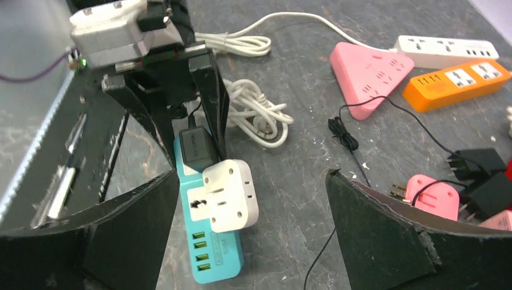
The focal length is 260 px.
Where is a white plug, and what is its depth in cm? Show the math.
Position in the image: (232, 202)
Edge pixels: (224, 160), (236, 229)
Span in pixels = sqrt((236 - 224)**2 + (229 - 160)**2) = 70 px
Physical span ~ 6.3 cm
Distance from the camera = focal length * physical span / span in pixels = 260 * 6.3 / 70 = 23.4 cm
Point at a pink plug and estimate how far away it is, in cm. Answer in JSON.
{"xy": [438, 199], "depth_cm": 31.3}
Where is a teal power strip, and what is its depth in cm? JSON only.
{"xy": [214, 248], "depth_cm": 25.7}
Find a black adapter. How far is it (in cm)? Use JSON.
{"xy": [468, 171], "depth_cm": 32.7}
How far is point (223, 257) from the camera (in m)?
0.25
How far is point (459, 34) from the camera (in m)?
0.52
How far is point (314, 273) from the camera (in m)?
0.29
